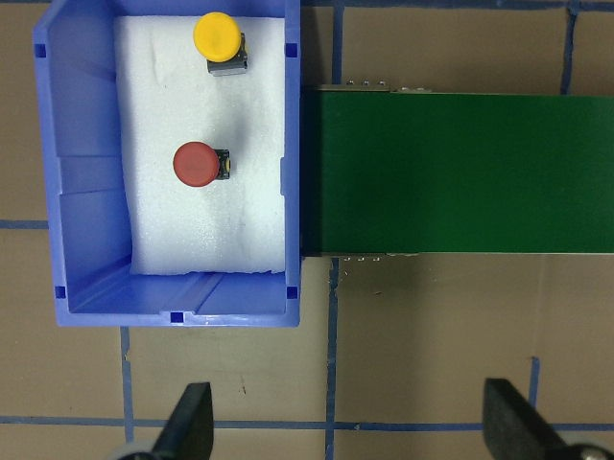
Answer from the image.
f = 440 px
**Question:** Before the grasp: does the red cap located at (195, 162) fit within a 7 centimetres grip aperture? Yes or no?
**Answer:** yes

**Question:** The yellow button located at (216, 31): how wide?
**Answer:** 3.8 centimetres

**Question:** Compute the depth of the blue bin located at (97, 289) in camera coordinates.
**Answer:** 41.0 centimetres

